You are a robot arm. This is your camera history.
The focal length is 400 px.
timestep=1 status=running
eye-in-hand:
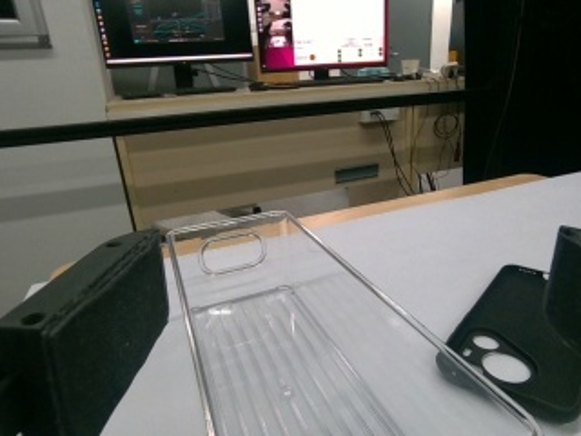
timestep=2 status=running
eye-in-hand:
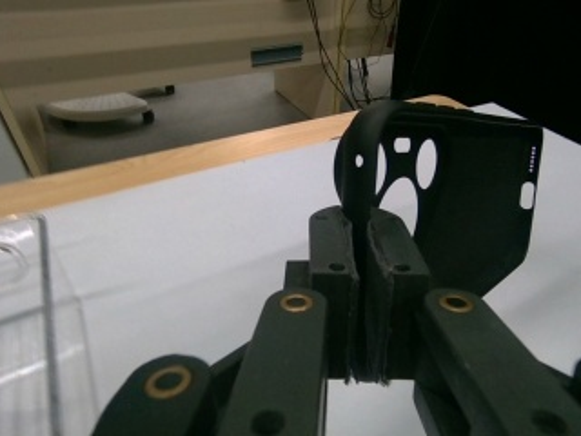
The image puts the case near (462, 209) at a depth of 0.15 m.
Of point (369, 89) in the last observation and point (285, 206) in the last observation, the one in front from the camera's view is point (285, 206) in the last observation.
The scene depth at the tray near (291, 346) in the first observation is 0.28 m.
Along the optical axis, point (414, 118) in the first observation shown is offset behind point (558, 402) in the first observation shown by 1.46 m.
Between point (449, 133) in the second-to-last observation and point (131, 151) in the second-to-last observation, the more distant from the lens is point (449, 133) in the second-to-last observation.
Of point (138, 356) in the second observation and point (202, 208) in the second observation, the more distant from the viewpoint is point (202, 208) in the second observation.
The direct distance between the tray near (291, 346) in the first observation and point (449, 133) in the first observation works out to 1.71 m.
